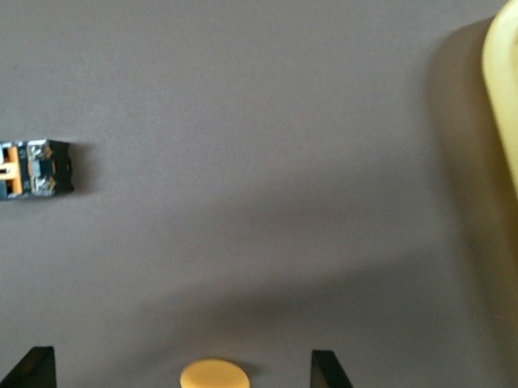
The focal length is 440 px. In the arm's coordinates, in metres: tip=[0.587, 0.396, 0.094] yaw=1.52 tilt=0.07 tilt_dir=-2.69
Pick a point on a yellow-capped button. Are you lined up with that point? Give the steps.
Yellow-capped button: pixel (214, 385)
Spot straight below the gripper: (202, 292)
Error right in the picture ≈ 0.007 m
Error up in the picture ≈ -0.047 m
Picture right, in the arm's axes = (cos(yaw), sin(yaw)) = (cos(1.52), sin(1.52)) = (0.051, 0.999)
Picture up, in the arm's axes = (-sin(yaw), cos(yaw)) = (-0.999, 0.051)
Move = error right · picture right + error up · picture up = 0.007 · (0.051, 0.999) + (-0.047) · (-0.999, 0.051) = (0.047, 0.005) m
New position = tip + move = (0.587, 0.396) + (0.047, 0.005) = (0.634, 0.401) m
Distance to move = √(0.047² + 0.005²) = 0.047 m
Lined up (within 0.02 m)? 0.047 ≥ 0.02, so no
